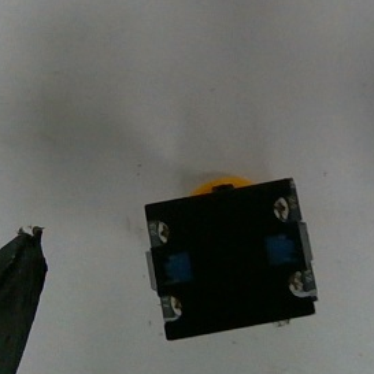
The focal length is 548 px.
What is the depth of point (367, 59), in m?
0.197
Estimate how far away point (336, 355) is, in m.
0.183
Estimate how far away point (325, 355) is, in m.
0.183
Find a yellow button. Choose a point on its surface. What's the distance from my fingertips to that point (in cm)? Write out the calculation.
Where the fingertips would meet: at (255, 237), depth ≈ 10.2 cm
Yellow button: at (231, 257), depth ≈ 11.8 cm
Forward = object depth - fingertip depth = 11.8 - 10.2 = 1.6 cm
Right of the fingertips ≈ -0.4 cm
Down from the fingertips ≈ 0.8 cm
Distance = √(forward² + right² + down²) = √(1.6² + (-0.4)² + 0.8²) = 1.8 cm
